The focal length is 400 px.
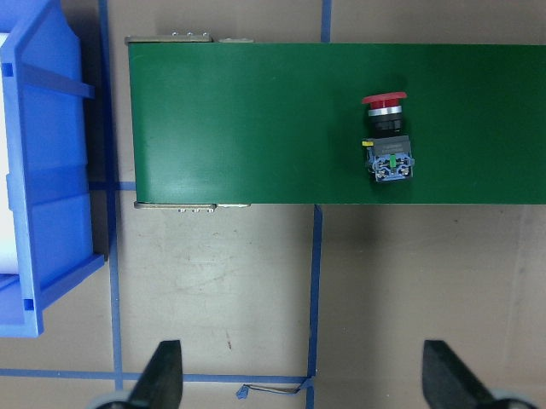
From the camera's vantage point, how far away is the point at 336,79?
1.210 feet

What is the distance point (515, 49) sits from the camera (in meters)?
0.363

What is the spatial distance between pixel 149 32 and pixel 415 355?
0.488m

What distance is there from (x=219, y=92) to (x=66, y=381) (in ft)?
1.335

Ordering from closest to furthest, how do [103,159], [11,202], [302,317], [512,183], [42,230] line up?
[11,202], [42,230], [512,183], [103,159], [302,317]

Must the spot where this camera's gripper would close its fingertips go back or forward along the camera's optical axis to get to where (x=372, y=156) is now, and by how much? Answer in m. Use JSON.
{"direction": "forward", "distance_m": 0.206}

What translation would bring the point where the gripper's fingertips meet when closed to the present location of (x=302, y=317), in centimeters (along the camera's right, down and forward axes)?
(2.0, 7.8, 31.9)

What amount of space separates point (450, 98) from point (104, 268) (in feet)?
1.374

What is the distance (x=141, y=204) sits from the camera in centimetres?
38.8

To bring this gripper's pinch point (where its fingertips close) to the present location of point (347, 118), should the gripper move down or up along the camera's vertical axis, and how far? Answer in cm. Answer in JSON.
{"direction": "up", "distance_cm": 14.0}

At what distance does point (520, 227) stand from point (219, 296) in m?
0.364

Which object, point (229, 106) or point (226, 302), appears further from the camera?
point (226, 302)

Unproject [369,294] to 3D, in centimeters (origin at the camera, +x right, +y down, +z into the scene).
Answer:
(11.3, 10.6, 47.5)

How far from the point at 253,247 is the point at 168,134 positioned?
0.545ft

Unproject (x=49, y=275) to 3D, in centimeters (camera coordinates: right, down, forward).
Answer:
(-20.9, 6.5, 36.6)

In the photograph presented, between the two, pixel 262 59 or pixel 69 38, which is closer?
pixel 262 59

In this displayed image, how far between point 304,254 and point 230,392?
0.656ft

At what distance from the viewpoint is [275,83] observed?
37.0 centimetres

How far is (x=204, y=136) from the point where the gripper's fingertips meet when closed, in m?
0.262

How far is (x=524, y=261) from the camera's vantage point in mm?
468

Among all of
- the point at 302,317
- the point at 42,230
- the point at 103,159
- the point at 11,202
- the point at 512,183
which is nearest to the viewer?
the point at 11,202

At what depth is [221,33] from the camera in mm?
428

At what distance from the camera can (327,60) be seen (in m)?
0.366

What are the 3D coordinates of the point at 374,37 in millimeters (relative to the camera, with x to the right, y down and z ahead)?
(108, -183, 429)

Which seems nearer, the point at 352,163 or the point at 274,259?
the point at 352,163

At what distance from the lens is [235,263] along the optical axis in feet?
1.540

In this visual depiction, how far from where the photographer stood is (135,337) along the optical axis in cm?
48.4
